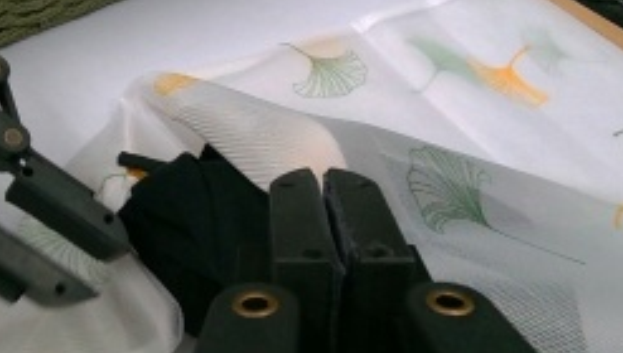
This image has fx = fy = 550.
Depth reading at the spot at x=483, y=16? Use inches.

approx. 15.8 in

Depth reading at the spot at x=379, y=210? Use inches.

approx. 3.7 in

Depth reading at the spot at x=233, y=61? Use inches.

approx. 12.9 in

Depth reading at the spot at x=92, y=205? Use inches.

approx. 7.1 in

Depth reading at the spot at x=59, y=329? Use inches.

approx. 8.0 in

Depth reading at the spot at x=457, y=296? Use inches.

approx. 2.9 in

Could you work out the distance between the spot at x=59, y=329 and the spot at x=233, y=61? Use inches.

approx. 7.3 in

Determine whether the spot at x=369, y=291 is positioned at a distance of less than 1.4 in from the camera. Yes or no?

no

